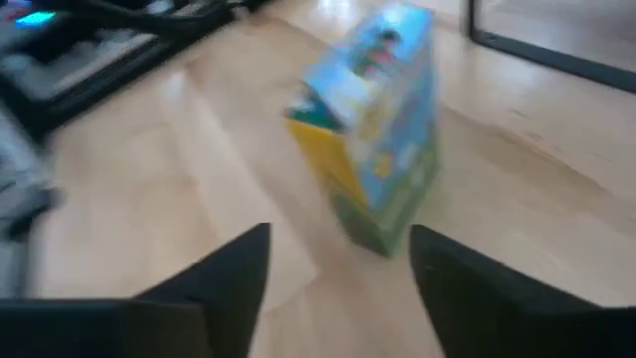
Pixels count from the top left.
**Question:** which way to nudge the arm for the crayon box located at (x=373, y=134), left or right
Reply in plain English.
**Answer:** The crayon box located at (x=373, y=134)? right.

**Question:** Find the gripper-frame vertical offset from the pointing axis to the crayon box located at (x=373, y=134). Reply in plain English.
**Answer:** Go 2.9 cm up.

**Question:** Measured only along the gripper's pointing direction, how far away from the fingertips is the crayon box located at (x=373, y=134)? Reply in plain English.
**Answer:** It's 2.5 cm.

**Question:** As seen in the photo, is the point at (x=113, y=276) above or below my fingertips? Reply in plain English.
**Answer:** In the photo, the point at (x=113, y=276) is below the fingertips.

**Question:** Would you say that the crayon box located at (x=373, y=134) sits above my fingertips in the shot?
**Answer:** Yes.

